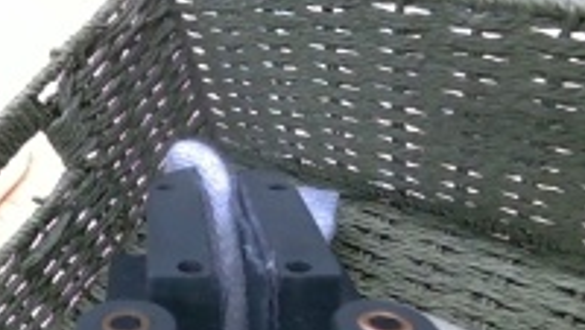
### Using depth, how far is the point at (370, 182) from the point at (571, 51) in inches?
My estimate is 4.6 inches.

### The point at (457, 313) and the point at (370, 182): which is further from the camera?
The point at (370, 182).

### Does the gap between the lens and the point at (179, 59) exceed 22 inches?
no

